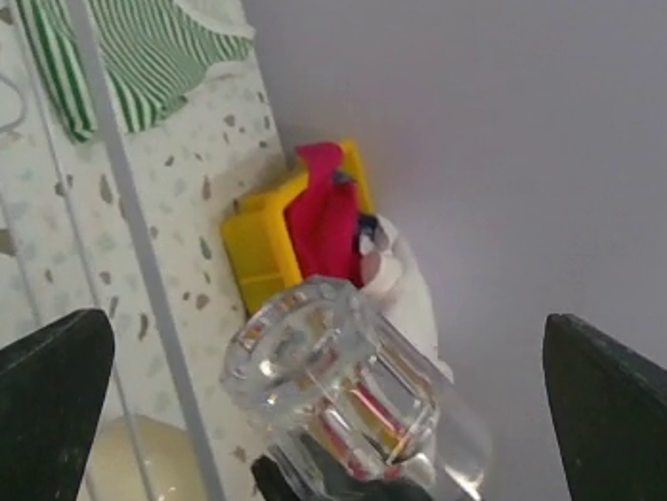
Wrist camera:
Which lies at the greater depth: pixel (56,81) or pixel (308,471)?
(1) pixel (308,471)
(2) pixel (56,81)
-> 2
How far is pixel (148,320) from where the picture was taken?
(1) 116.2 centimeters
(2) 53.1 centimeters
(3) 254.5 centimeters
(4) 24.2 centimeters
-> 2
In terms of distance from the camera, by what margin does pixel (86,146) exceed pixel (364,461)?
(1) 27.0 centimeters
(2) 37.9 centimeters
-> 1
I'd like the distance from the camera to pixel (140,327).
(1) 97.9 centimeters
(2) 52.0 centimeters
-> 2
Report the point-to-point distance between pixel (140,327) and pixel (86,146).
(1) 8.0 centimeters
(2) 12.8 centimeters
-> 2
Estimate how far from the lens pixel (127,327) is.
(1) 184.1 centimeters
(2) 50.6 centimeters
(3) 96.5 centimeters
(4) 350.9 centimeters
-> 2
